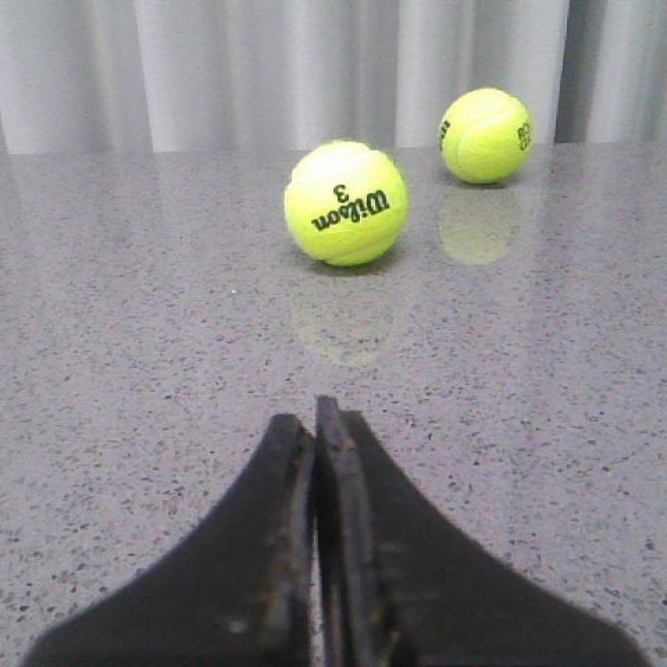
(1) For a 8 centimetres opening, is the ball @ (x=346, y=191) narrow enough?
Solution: yep
